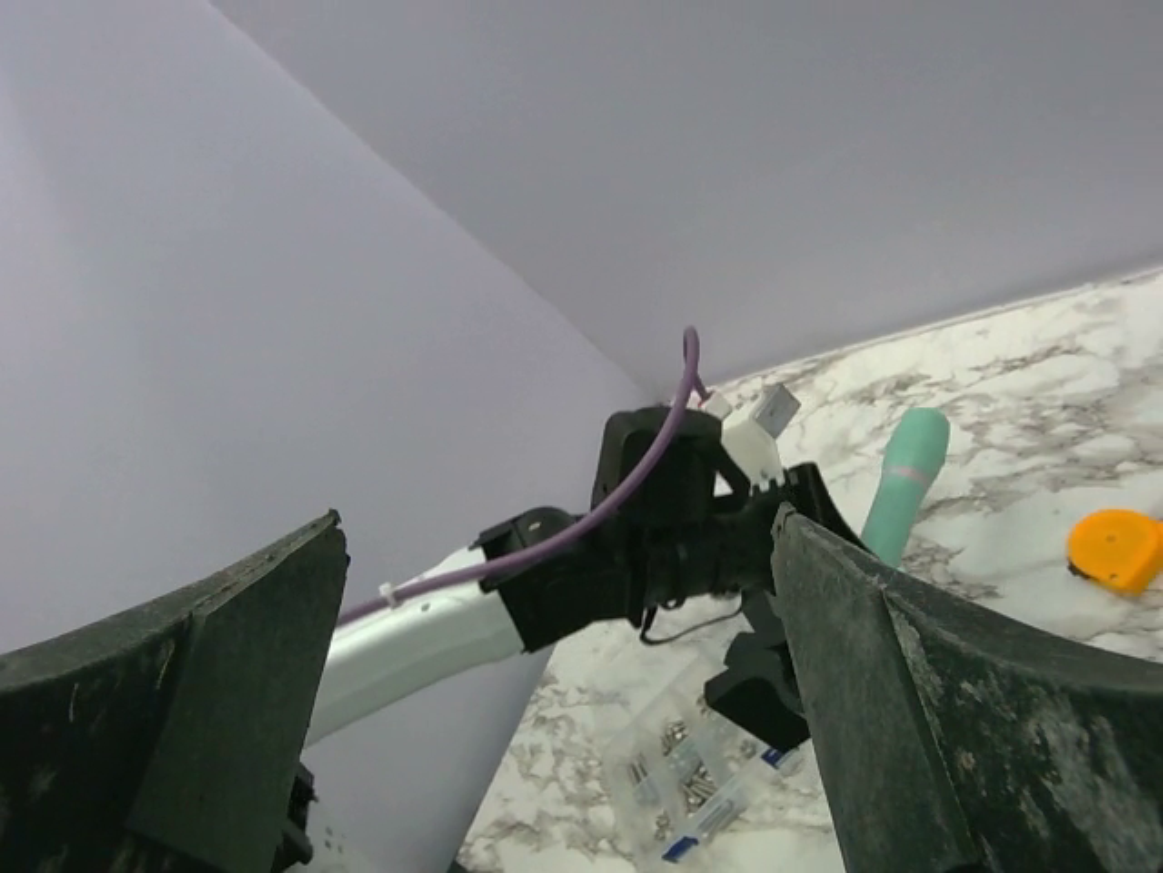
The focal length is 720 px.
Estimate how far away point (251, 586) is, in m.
0.11
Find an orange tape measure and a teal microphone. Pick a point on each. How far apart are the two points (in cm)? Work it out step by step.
Orange tape measure: at (1116, 544), depth ≈ 49.4 cm
Teal microphone: at (918, 444), depth ≈ 59.8 cm
Gap in the image plane ≈ 11.5 cm
Depth gap = 59.8 − 49.4 = 10.4 cm
Distance = √(gap in the image plane² + depth gap²) = √(11.5² + 10.4²) = 15.5 cm
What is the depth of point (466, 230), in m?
1.02
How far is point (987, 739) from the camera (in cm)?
7.1
